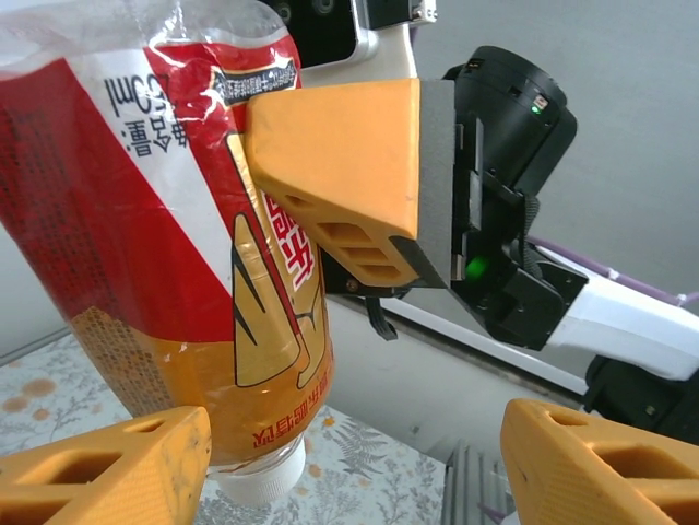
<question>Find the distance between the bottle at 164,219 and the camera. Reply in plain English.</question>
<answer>Roughly 68 mm from the viewpoint.</answer>
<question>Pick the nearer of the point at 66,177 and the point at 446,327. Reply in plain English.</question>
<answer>It's the point at 66,177.</answer>
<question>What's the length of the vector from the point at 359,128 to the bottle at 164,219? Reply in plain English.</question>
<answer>~41 mm</answer>
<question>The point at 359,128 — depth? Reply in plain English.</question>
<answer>85 mm from the camera.</answer>
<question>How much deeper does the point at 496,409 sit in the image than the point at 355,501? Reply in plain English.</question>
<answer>214 mm.</answer>
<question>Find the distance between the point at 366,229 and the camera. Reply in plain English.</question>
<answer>The depth is 90 mm.</answer>
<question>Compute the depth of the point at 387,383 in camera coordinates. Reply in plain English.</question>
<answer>915 mm or so.</answer>
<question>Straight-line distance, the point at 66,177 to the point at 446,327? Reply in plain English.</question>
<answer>Straight line: 806 mm.</answer>
